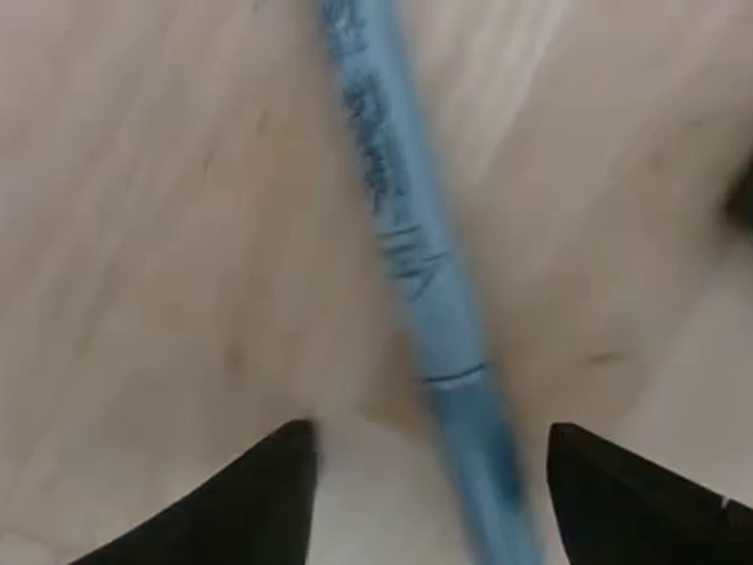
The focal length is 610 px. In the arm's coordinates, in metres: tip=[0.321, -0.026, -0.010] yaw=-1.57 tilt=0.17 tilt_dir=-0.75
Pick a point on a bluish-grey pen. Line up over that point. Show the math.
Bluish-grey pen: pixel (368, 49)
Where the gripper would land: (425, 441)
Error right in the image: about -0.011 m
Error up in the image: about 0.065 m
Image right, in the arm's axes = (cos(yaw), sin(yaw)) = (cos(-1.57), sin(-1.57)) = (0.001, -1.000)
Image up, in the arm's axes = (-sin(yaw), cos(yaw)) = (1.000, 0.001)
Move = error right * image right + error up * image up = -0.011 * (0.001, -1.000) + 0.065 * (1.000, 0.001) = (0.065, 0.011) m
Target = tip + move = (0.321, -0.026) + (0.065, 0.011) = (0.386, -0.015) m
Length of the move = sqrt(0.065^2 + 0.011^2) = 0.066 m
Lined up already (within 0.02 m)? 0.066 >= 0.02, so no
